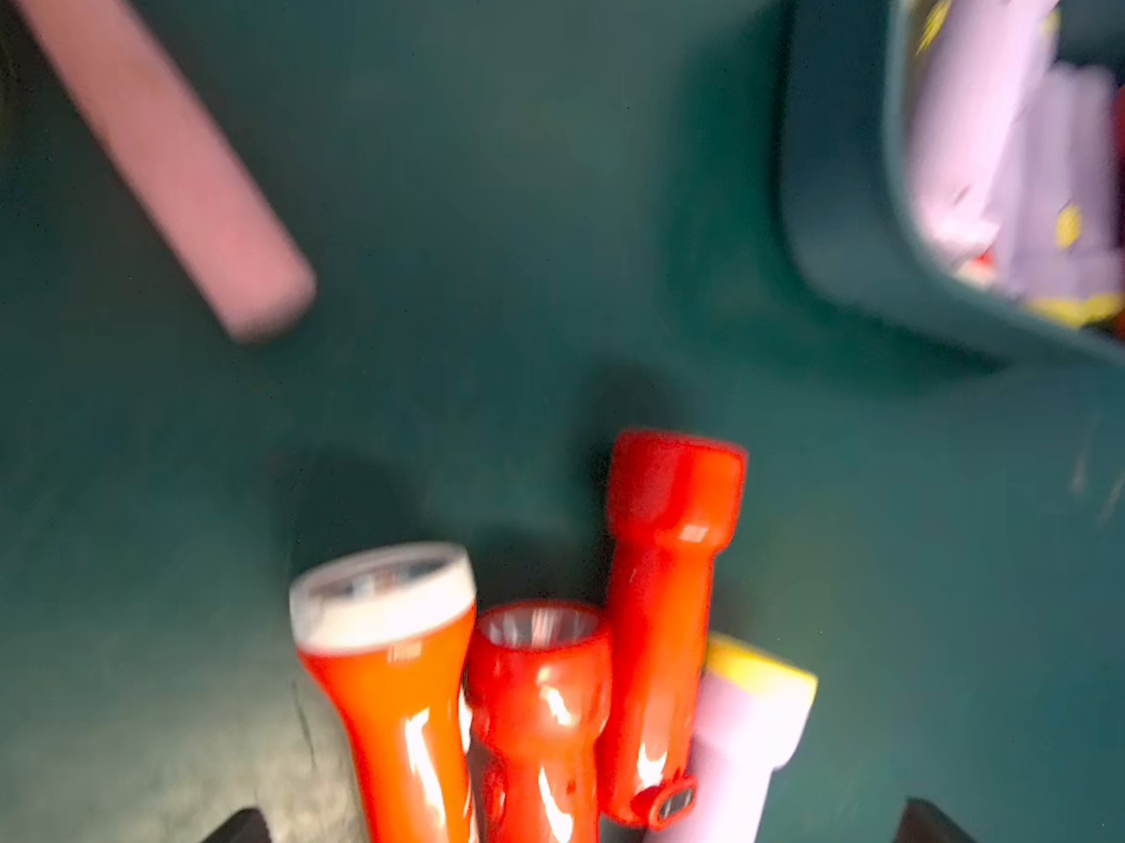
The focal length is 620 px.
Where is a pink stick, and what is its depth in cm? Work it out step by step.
Pixel: (156, 133)
Endpoints: (82, 113), (167, 56)
Size in pixels = √((167 − 82)² + (113 − 56)²) = 102 px
Real size ≈ 2.3 cm
Depth = focal length × real size / size in pixels = 620 × 2.3 / 102 = 14.0 cm
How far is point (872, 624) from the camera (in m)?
0.303
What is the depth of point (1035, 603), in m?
0.368
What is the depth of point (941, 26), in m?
0.220
